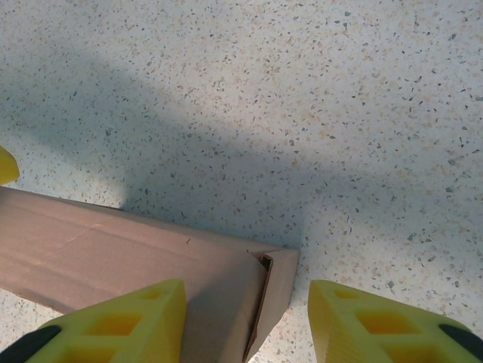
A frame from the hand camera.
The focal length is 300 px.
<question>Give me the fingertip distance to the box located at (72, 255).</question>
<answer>74 mm</answer>
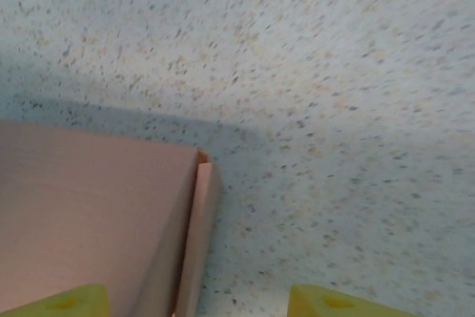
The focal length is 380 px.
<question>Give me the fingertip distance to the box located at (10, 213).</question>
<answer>90 mm</answer>
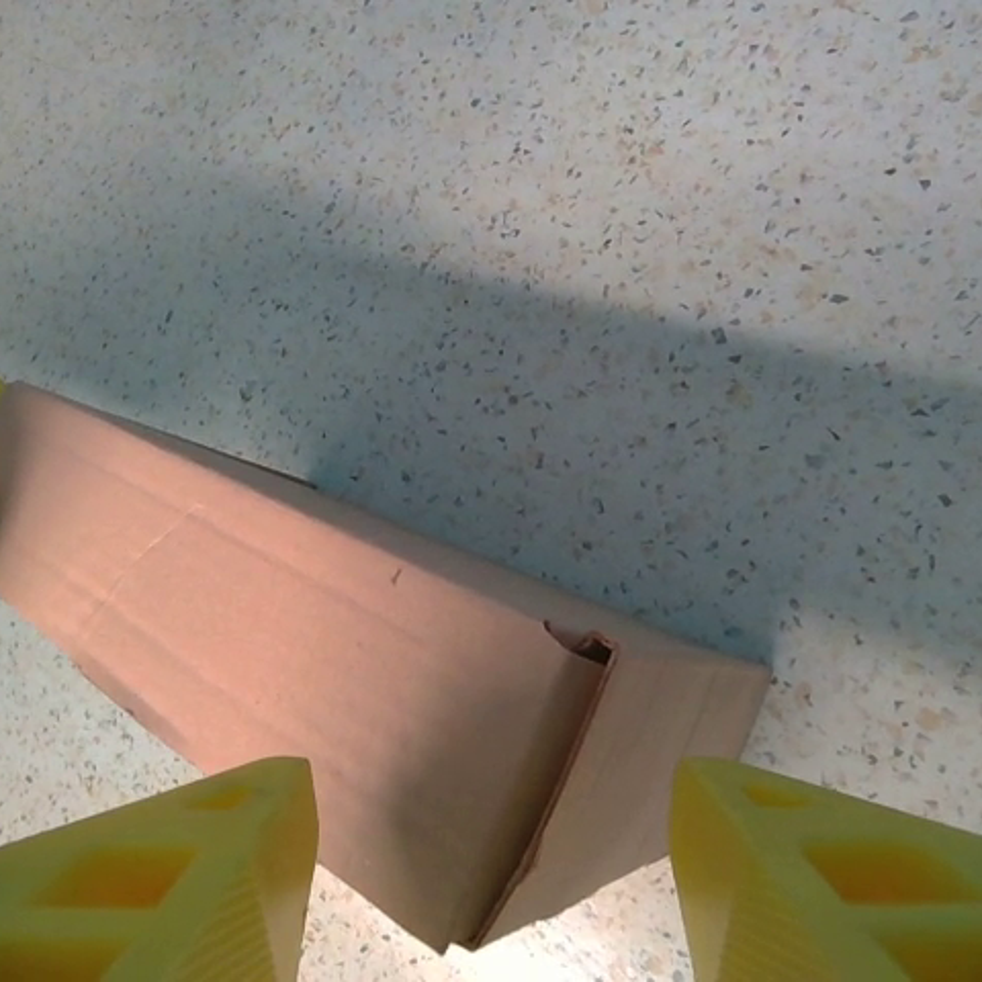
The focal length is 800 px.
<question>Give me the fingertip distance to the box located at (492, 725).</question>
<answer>8 mm</answer>
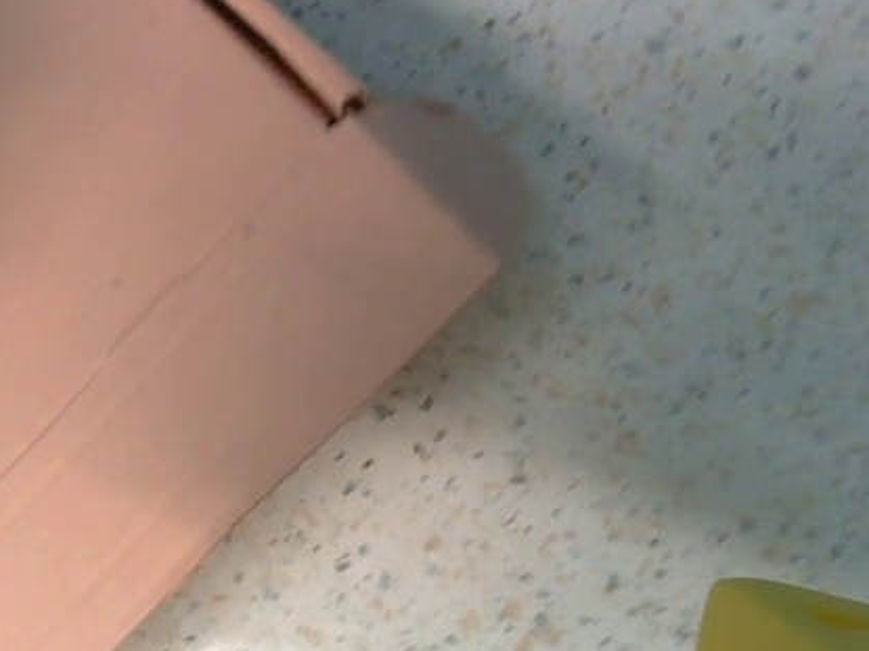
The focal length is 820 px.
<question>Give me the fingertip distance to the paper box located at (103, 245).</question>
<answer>93 mm</answer>
